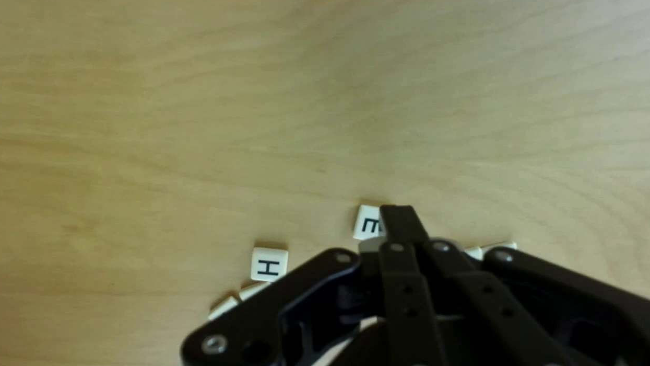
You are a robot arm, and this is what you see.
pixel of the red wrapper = can't see any red wrapper
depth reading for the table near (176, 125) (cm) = 18.0
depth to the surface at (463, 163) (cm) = 19.2
